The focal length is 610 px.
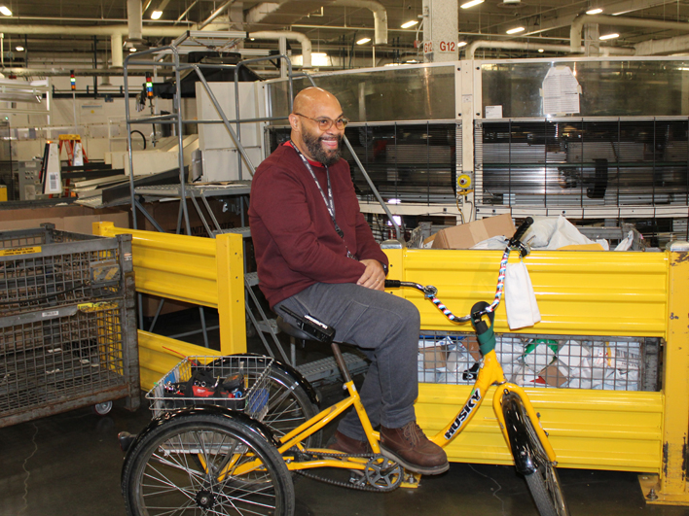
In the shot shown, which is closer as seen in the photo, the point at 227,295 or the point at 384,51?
the point at 227,295

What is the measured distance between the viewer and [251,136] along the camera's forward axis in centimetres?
590

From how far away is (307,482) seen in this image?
300 cm

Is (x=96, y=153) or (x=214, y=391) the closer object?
(x=214, y=391)

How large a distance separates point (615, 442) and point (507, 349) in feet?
2.05

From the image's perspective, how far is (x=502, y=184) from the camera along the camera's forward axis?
15.5 feet

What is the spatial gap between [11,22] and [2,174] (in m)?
8.10

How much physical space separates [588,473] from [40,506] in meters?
2.58

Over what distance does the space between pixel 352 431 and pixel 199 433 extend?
2.12 ft

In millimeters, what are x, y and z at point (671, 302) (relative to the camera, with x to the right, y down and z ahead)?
(1390, 190, 2540)

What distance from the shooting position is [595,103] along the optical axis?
4.52m

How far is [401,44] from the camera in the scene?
844 inches

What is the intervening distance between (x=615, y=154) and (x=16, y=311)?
13.6 ft

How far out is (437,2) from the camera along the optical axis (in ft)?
22.1

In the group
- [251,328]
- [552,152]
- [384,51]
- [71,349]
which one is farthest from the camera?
[384,51]

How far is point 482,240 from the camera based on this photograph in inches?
126

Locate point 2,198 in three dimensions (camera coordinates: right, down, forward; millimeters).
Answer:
(-4894, -850, 8897)

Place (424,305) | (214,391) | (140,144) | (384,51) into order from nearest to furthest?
1. (214,391)
2. (424,305)
3. (140,144)
4. (384,51)

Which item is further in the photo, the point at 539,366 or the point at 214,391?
the point at 539,366

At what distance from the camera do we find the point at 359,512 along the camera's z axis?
268 centimetres

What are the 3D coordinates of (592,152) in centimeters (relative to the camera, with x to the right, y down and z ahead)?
(187, -80, 453)

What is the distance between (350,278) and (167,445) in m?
0.92

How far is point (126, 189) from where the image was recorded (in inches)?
197
